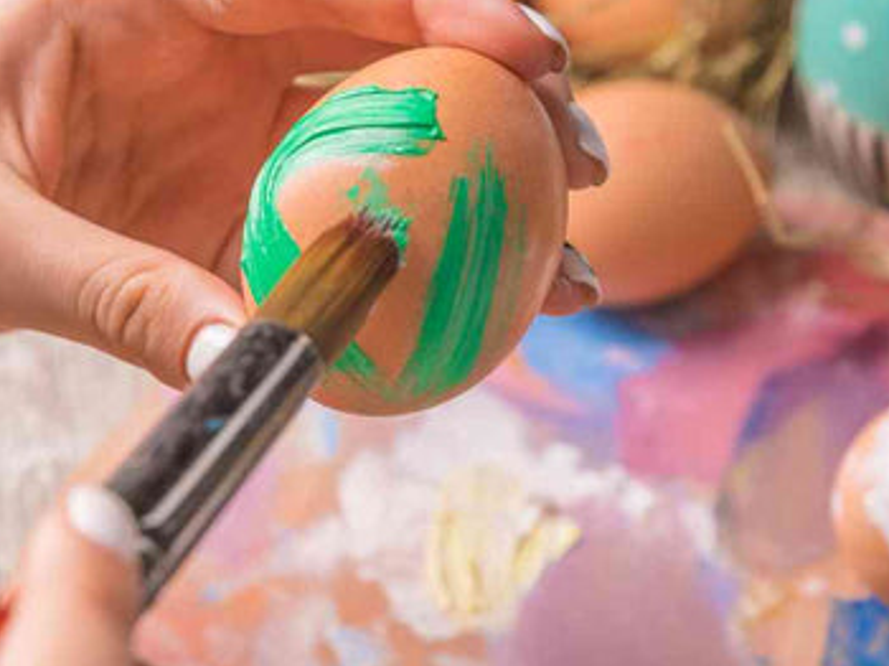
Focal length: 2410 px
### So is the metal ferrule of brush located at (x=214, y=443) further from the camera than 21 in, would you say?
no

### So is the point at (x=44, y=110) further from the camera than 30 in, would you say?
no

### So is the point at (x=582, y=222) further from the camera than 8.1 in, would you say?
yes

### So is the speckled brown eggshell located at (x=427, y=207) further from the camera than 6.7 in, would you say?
yes

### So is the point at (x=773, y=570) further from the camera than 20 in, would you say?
no

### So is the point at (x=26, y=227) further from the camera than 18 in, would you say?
no

